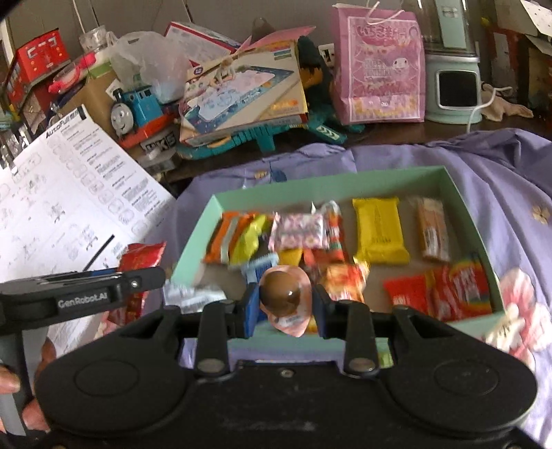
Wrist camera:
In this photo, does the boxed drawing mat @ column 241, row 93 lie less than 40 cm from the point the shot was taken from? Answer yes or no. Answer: no
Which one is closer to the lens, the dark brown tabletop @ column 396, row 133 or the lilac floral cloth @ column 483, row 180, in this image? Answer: the lilac floral cloth
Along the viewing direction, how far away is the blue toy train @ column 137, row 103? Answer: 56.8 cm
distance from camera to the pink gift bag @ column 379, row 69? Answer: 41.9 cm
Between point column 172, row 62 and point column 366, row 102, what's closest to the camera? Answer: point column 366, row 102
